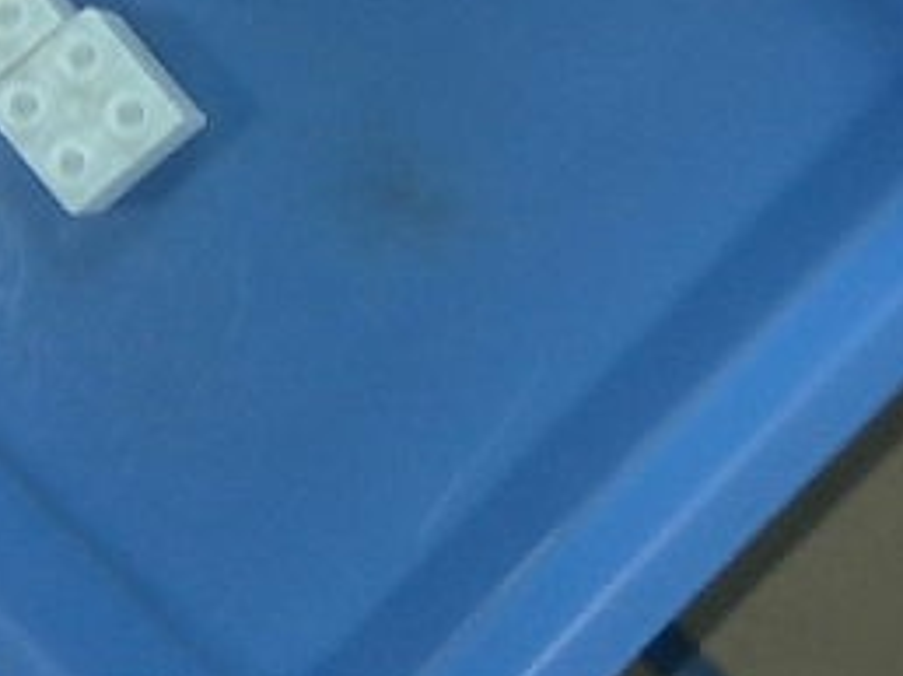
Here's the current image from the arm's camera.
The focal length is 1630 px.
If the robot was trying to centre the white block at [92, 110], did its aim overshoot to the right?
yes

One statement says the white block at [92, 110] is right of the image centre; another says it is left. Which should be accepted, the first or the second?
the second

